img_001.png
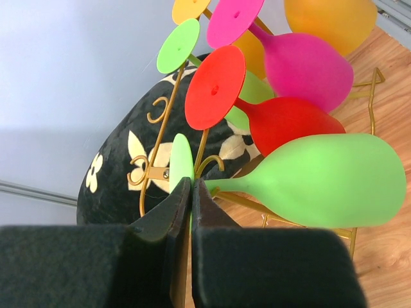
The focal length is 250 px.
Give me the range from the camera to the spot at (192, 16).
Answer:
about 31.0 centimeters
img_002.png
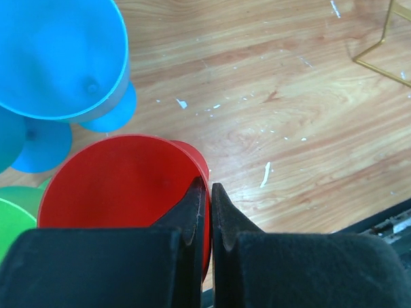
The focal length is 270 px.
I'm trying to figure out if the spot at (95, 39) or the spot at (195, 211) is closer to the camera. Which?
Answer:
the spot at (195, 211)
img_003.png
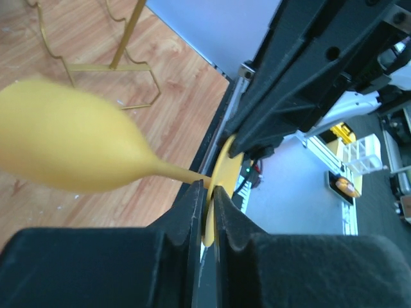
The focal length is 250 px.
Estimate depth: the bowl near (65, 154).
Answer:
about 14.6 centimeters
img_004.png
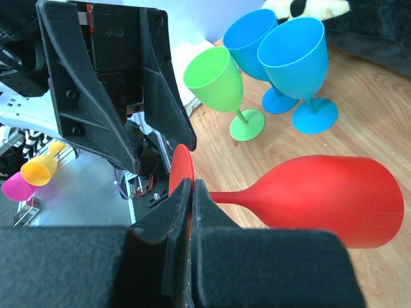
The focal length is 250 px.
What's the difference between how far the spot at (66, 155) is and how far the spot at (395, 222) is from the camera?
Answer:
about 65.1 centimeters
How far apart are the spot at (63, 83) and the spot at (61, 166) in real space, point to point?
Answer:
about 74.9 centimeters
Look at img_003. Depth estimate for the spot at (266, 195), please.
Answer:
about 60.8 centimeters
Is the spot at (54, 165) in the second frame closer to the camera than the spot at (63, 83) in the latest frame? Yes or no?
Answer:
no
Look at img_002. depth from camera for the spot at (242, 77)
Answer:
about 33.2 centimeters
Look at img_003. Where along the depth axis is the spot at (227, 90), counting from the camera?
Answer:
about 69.0 centimeters
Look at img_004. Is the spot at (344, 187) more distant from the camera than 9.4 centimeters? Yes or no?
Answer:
yes
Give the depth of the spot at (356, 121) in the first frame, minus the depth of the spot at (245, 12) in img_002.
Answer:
12.4 centimeters
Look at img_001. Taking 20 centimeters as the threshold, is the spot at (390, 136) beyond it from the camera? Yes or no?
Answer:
yes
